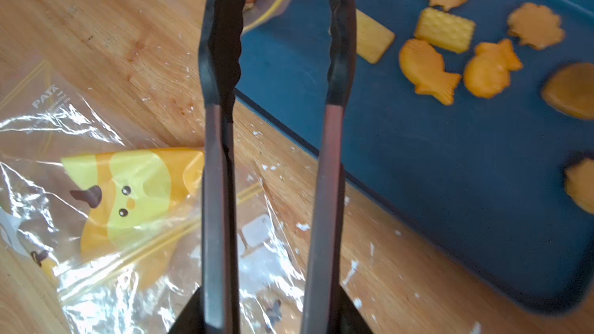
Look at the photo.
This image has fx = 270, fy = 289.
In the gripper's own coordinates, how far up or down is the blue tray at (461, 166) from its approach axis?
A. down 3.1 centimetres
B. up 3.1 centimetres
A. down 3.1 centimetres
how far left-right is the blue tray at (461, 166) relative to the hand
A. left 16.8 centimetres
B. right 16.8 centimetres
B. right 16.8 centimetres
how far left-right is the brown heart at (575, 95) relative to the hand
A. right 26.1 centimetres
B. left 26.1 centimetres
A. right 26.1 centimetres
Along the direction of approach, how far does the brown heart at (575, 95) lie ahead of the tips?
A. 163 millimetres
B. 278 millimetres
A. 163 millimetres
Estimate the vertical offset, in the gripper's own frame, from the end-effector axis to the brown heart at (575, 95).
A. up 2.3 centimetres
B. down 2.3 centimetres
A. up 2.3 centimetres
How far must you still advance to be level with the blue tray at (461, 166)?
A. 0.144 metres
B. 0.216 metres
A. 0.144 metres
